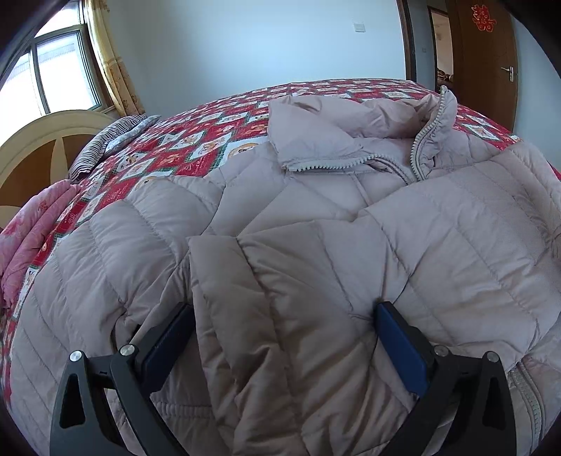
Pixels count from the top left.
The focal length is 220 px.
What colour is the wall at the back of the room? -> The wall is light blue.
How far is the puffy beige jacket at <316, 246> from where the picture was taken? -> 10.6 centimeters
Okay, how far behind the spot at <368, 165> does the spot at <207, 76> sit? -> 131.8 centimeters
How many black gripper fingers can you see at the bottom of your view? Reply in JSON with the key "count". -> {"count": 2}
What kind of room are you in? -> A bedroom
